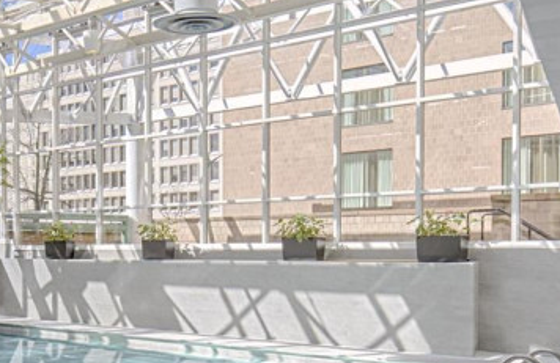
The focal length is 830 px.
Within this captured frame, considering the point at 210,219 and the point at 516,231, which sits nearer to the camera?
the point at 516,231

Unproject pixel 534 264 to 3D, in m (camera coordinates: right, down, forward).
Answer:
(3.65, 1.24, 12.54)

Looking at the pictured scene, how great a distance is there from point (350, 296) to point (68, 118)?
9.21m

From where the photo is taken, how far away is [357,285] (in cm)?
1328

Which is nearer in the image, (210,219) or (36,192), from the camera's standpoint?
(210,219)

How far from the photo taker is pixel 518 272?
41.4ft

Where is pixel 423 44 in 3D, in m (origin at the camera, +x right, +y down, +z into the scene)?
(2.30, -2.19, 14.21)

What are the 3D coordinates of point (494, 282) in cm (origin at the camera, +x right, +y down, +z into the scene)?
(317, 153, 1280)

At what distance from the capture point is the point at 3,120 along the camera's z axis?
68.6 ft

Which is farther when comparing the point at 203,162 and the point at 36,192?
the point at 36,192

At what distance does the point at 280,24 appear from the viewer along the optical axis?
16376 millimetres

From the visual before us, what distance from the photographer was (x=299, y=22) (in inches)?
632

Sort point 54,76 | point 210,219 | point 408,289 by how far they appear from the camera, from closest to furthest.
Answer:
1. point 408,289
2. point 210,219
3. point 54,76

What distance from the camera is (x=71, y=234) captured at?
59.8 feet

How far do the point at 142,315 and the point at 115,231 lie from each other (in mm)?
2746

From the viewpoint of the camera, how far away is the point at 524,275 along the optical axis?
12576 mm

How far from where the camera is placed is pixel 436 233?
1295 centimetres

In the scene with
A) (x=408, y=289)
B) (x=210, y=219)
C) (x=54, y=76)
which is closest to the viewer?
(x=408, y=289)

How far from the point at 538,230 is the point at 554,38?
33.1ft

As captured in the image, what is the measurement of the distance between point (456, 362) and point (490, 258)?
201 centimetres

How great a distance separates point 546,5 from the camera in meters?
2.84

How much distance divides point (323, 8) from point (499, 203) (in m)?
4.98

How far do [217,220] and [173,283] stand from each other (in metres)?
1.61
